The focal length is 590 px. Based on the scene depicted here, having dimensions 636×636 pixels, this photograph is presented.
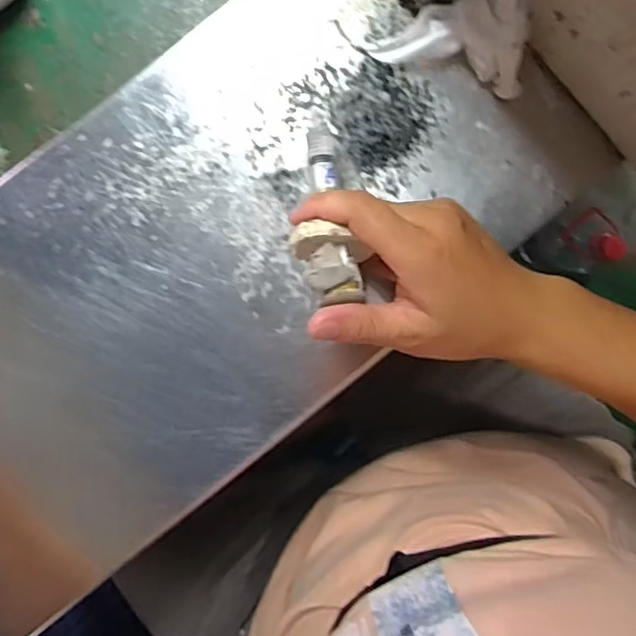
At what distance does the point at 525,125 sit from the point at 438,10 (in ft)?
0.299

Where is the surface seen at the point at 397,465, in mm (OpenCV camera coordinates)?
(63, 111, 496)

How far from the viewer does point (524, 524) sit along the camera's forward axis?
1.374 feet

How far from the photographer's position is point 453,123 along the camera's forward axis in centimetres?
35.7

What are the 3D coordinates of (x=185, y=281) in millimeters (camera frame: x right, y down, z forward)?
(-83, -25, 370)

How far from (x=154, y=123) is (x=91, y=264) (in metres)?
0.098

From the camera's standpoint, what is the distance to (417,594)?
361 millimetres

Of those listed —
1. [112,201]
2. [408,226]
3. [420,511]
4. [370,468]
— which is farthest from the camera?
[370,468]

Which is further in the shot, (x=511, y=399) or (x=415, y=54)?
(x=511, y=399)

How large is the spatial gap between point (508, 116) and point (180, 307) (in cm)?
23.9

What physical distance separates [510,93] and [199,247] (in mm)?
216

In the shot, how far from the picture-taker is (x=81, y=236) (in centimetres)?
36.9

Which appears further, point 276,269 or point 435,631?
point 276,269

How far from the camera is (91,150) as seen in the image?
364 millimetres

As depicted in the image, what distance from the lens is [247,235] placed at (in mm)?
367

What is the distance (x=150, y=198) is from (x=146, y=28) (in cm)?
12.7

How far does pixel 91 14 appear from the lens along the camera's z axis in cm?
38.2

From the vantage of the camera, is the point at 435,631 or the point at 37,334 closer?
the point at 435,631

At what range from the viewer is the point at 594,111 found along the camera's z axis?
1.125 feet

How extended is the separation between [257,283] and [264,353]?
43mm

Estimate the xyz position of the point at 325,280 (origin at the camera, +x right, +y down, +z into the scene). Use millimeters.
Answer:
(4, -21, 300)

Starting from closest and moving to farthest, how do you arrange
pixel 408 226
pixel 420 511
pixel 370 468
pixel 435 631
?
pixel 408 226
pixel 435 631
pixel 420 511
pixel 370 468

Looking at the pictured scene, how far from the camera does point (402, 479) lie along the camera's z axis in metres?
0.478
